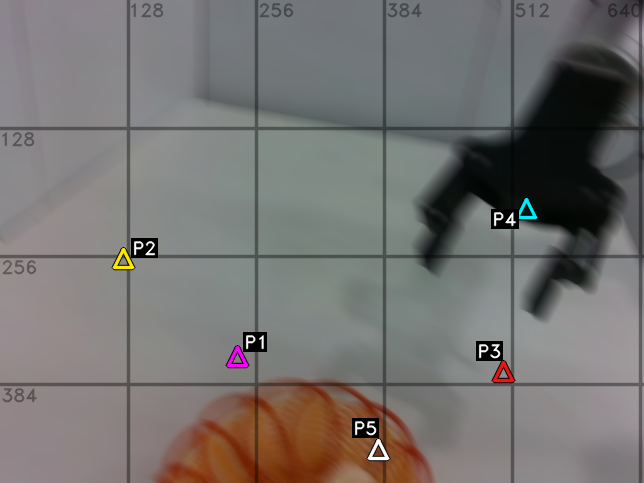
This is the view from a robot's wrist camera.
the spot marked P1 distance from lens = 45.2 centimeters
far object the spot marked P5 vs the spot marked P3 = The spot marked P3
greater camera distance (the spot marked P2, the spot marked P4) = The spot marked P2
